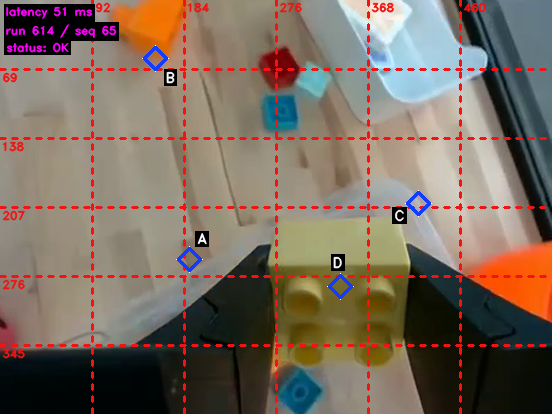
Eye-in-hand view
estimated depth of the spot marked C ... 17.4 inches
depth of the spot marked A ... 14.8 inches
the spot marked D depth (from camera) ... 3.5 inches
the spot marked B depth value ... 16.0 inches
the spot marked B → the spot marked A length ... 8.1 inches
